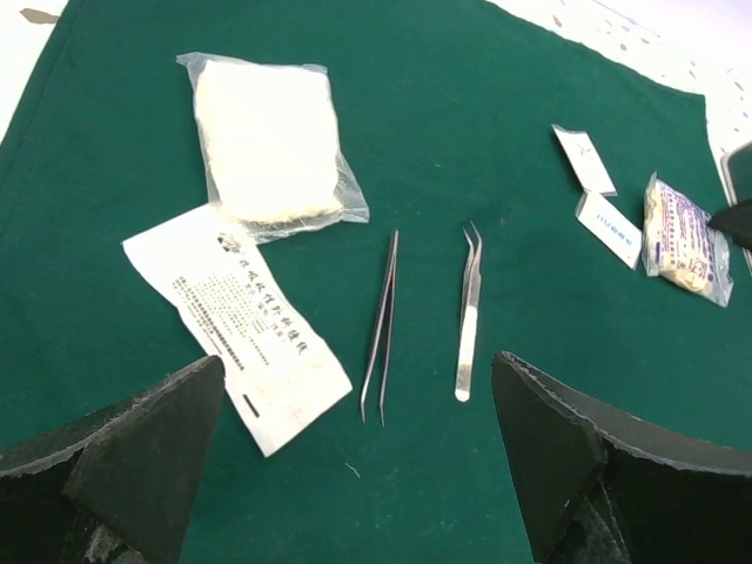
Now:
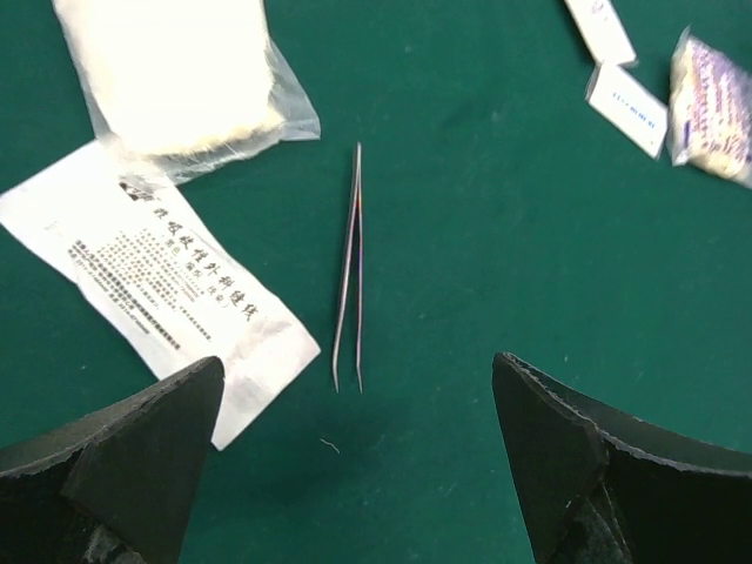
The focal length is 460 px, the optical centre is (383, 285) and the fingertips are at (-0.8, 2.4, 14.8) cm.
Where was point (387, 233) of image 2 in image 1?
[413, 301]
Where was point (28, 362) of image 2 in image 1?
[129, 363]
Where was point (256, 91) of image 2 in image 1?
[326, 183]
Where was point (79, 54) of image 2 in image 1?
[206, 145]
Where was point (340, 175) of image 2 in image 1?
[379, 253]
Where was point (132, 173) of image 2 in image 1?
[228, 231]
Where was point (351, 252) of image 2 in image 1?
[384, 312]
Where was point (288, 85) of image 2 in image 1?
[349, 181]
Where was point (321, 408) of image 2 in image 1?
[348, 436]
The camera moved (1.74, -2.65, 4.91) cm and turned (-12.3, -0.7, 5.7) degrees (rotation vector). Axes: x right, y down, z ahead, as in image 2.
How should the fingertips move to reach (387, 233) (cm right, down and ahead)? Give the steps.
Same point in image 1: (413, 301)
Lens distortion: small
Corrected for the turn = (413, 301) rotated by (12.3, 0.7, -5.7) degrees = (416, 198)
Shift in y = 198 - 233 = -35 px
Pixels from centre = 198 - 285 = -87 px
Depth = (focal length * move down - pixels from centre * move ahead) / shift = (460 * (-2.65) - (-87) * 4.91) / (-35) = (-1219 - (-427.17)) / (-35) = -791.83 / (-35) = 22.6 cm
Right of the camera = (x - centre x) * depth / focal length = (387 - 383) * 22.6 / 460 = 0.2 cm
Down from the camera = (y - centre y) * depth / focal length = (233 - 285) * 22.6 / 460 = -2.6 cm
Offset = (right, down, depth) - fingertips = (0.2, -2.6, 22.6) - (-0.8, 2.4, 14.8) = (1.0, -5.0, 7.8) cm
Would closing now pinch that exact spot? no
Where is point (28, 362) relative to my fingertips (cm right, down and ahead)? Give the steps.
Same point in image 1: (129, 363)
Lens distortion: small
Corrected for the turn = (129, 363) rotated by (12.3, 0.7, -5.7) degrees = (145, 287)
Shift in x = 145 - 28 = 117 px
Pixels from centre = 145 - 383 = -238 px
Depth = (focal length * move right - pixels from centre * move ahead) / shift = (460 * 1.74 - (-238) * 4.91) / 117 = (800.4 - (-1168.58)) / 117 = 1968.98 / 117 = 16.8 cm
Right of the camera ≈ -13.2 cm
Down from the camera ≈ 2.8 cm
Offset = (right, down, depth) - fingertips = (-13.2, 2.8, 16.8) - (-0.8, 2.4, 14.8) = (-12.4, 0.4, 2.0) cm
Would closing now pinch that exact spot? no
